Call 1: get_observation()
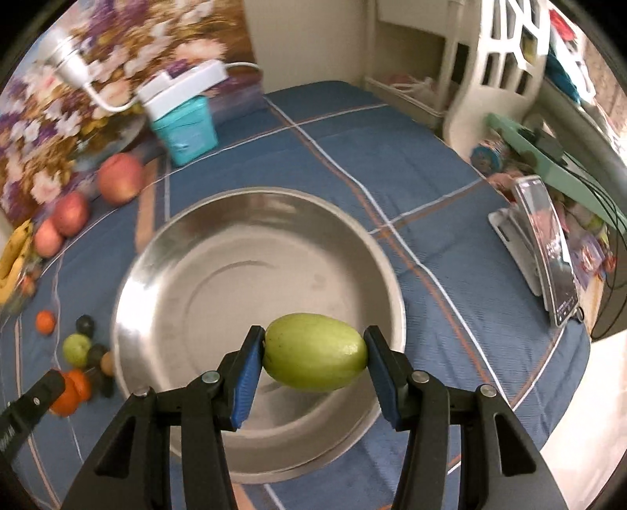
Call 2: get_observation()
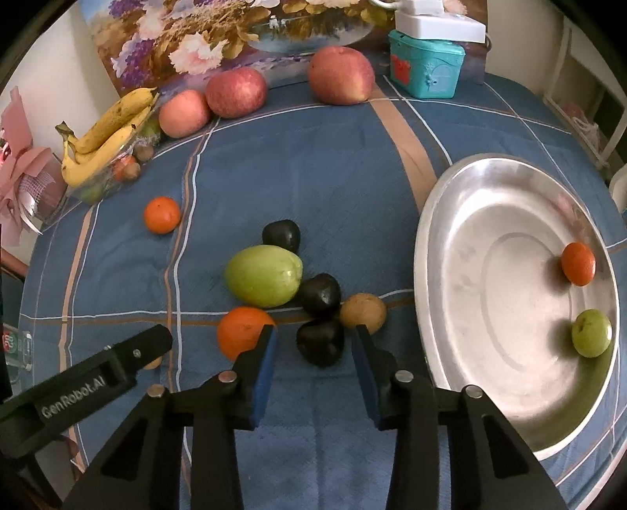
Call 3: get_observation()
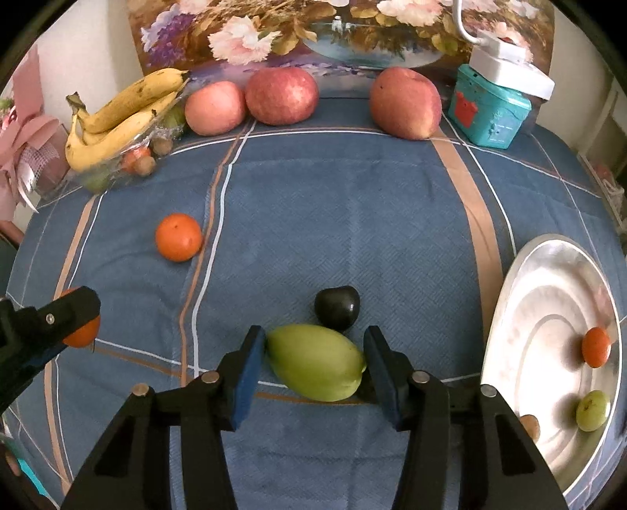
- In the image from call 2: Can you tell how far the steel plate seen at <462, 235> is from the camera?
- 153 millimeters
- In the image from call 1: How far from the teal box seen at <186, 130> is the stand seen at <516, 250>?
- 439 millimeters
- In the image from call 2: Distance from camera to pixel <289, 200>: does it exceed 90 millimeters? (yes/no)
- yes
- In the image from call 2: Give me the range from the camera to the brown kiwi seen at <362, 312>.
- 129 millimeters
